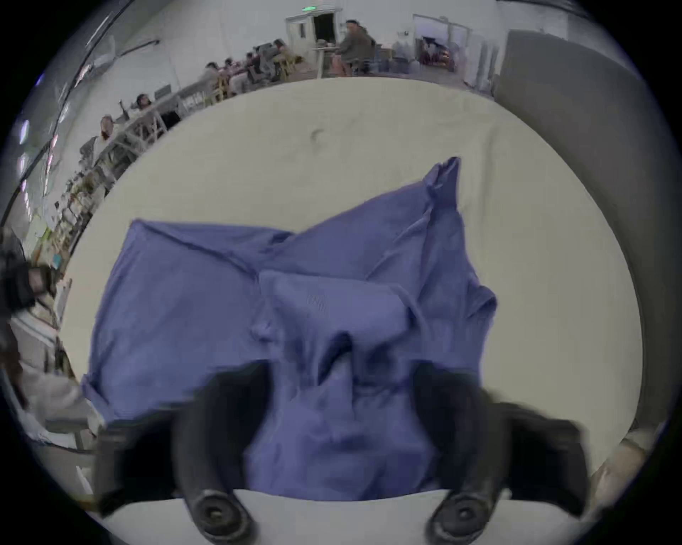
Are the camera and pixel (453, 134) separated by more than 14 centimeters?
yes
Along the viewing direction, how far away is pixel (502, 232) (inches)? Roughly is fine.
8 inches
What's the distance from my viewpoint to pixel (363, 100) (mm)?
359 millimeters
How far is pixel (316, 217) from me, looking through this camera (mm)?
209 millimeters
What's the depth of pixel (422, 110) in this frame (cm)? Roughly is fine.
32 centimeters
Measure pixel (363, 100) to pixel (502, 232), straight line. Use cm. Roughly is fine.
42 centimeters
